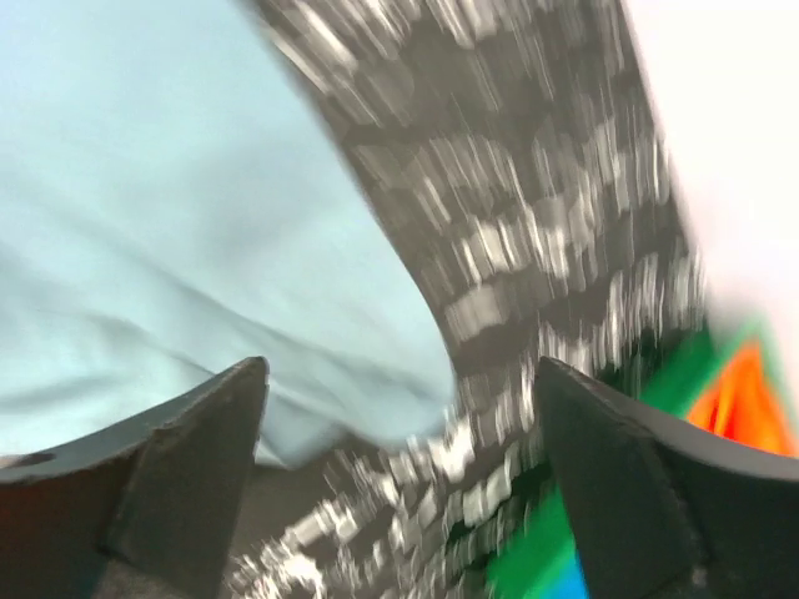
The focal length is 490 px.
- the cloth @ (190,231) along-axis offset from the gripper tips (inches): 5.5
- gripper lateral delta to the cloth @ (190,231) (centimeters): 12.6 to the left
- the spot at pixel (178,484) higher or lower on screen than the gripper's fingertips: lower
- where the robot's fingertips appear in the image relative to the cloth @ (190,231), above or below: below
